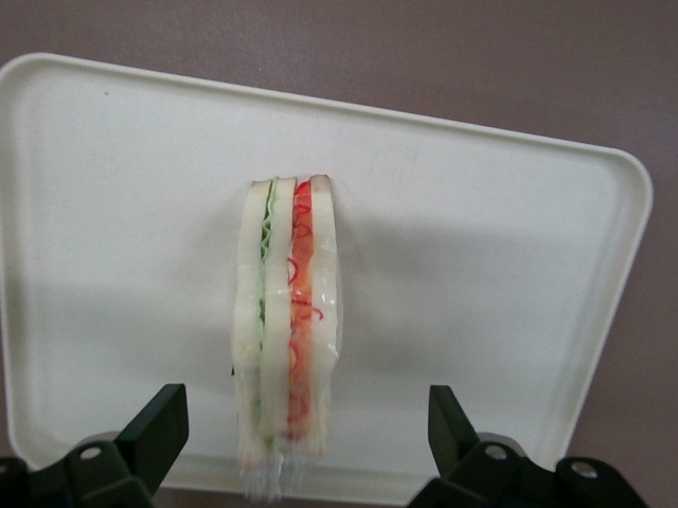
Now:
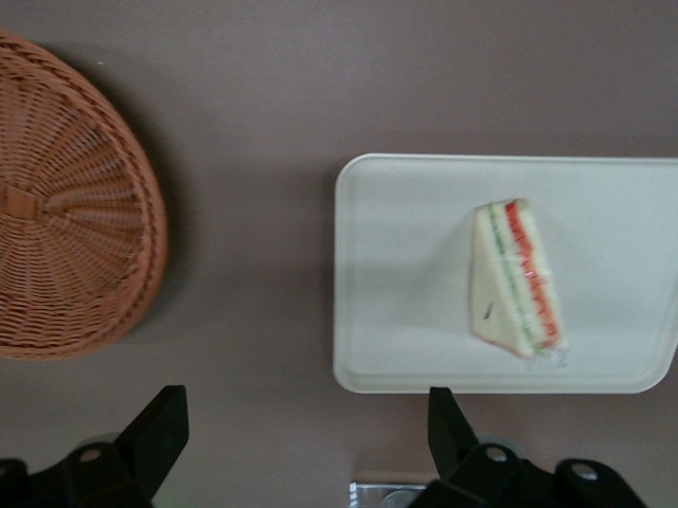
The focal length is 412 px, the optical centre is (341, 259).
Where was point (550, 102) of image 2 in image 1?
[372, 15]
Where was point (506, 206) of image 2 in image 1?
[299, 185]
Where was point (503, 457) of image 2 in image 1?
on the gripper
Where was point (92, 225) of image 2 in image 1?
out of view
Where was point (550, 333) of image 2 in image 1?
[295, 416]
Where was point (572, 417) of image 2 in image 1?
out of view
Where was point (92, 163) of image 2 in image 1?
out of view
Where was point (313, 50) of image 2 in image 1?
out of view
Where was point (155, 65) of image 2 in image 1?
out of view
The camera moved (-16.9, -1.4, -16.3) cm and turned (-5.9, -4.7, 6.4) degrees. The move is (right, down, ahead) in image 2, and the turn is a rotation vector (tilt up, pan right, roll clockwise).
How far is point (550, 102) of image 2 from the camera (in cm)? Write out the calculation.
In image 1: (372, 15)
Lens distortion: small
Corrected for the turn = (372, 15) rotated by (5.9, 4.7, -6.4) degrees = (377, -52)
Parallax in x = 377 - 550 = -173 px
Pixels from centre = 377 - 341 = 36 px
Depth = (focal length * move right - pixels from centre * move ahead) / parallax = (412 * (-16.9) - 36 * (-16.3)) / (-173) = (-6962.8 - (-586.8)) / (-173) = -6376 / (-173) = 36.9 cm
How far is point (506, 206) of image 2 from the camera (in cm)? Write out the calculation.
In image 1: (299, 185)
Lens distortion: small
Corrected for the turn = (299, 185) rotated by (5.9, 4.7, -6.4) degrees = (322, 144)
Parallax in x = 322 - 506 = -184 px
Pixels from centre = 322 - 341 = -19 px
Depth = (focal length * move right - pixels from centre * move ahead) / parallax = (412 * (-16.9) - (-19) * (-16.3)) / (-184) = (-6962.8 - 309.7) / (-184) = -7272.5 / (-184) = 39.5 cm
